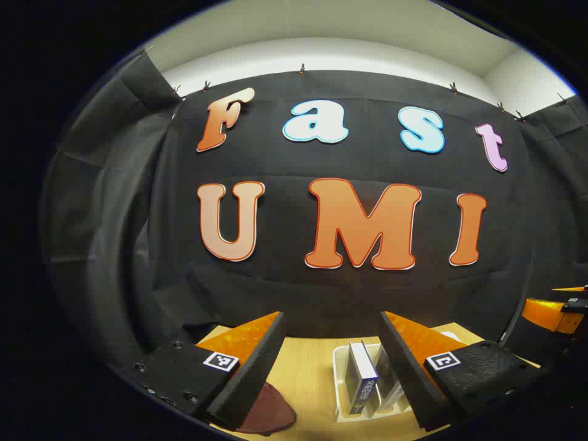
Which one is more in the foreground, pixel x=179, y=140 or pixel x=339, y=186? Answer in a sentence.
Pixel x=339, y=186 is closer.
